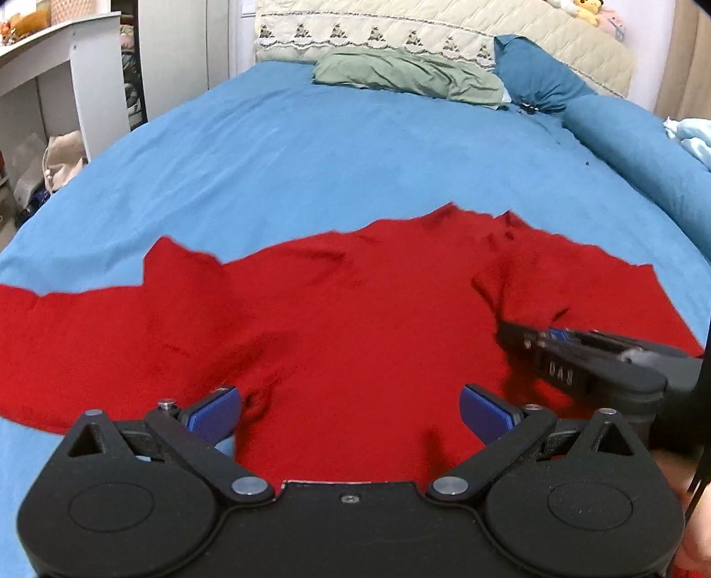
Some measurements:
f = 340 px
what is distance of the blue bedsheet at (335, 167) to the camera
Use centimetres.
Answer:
40.9 cm
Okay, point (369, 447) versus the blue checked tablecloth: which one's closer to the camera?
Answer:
I don't see the blue checked tablecloth anywhere in the frame.
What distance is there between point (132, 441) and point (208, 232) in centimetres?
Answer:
24.0 cm
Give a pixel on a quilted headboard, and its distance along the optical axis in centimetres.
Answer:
(445, 29), 101.8 cm
